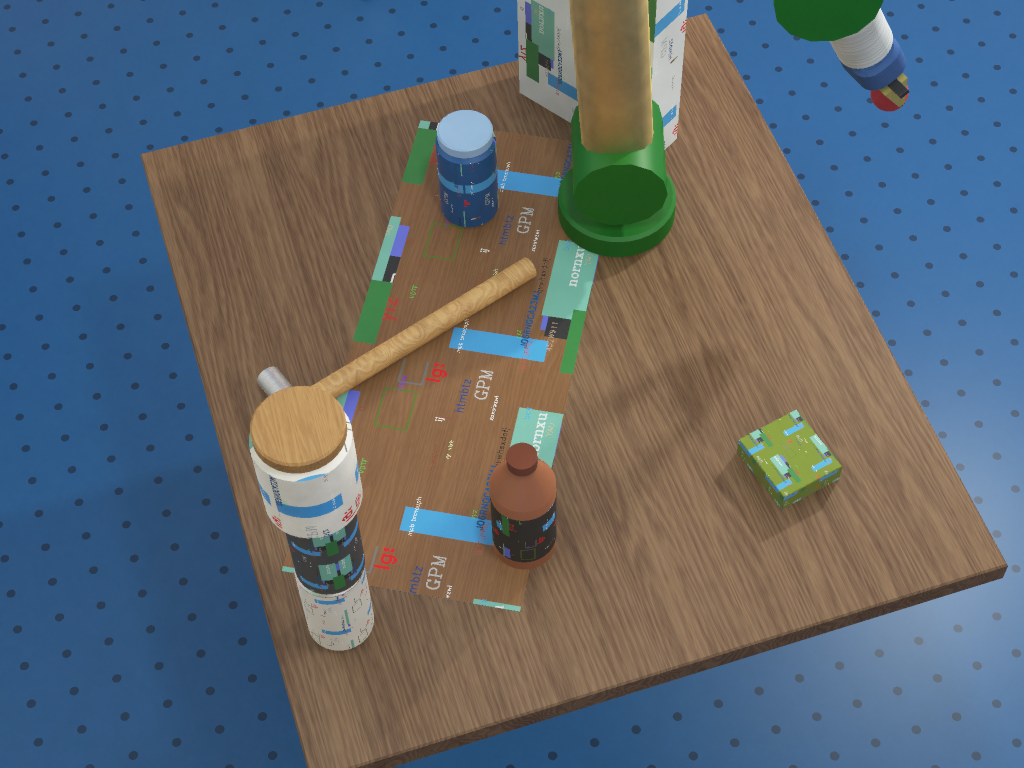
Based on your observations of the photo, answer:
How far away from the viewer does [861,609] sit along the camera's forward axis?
1.781 meters

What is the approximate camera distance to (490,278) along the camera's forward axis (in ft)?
6.546

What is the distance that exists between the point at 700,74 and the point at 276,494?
942 millimetres

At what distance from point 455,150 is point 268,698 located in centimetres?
87.3

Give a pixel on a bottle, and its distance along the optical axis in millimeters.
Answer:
(523, 508), 1717 millimeters

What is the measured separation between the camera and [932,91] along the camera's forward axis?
303.2 cm

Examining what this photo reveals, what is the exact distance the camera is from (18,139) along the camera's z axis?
9.891 ft

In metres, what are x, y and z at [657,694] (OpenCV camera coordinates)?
(0.197, 0.420, 2.421)

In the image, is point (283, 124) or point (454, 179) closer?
point (454, 179)

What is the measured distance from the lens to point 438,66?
10.136ft

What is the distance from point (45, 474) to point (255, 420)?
1.252 metres

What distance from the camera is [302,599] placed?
5.594ft

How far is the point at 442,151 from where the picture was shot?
1976 mm

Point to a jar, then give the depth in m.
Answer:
[467, 168], 1.975 m

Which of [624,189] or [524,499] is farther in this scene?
[624,189]

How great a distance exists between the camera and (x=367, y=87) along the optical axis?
3.065 meters

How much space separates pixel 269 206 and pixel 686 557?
65.9 centimetres

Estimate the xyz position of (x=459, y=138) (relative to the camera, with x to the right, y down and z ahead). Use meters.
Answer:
(-0.058, -0.269, 1.964)

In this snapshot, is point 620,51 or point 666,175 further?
point 666,175
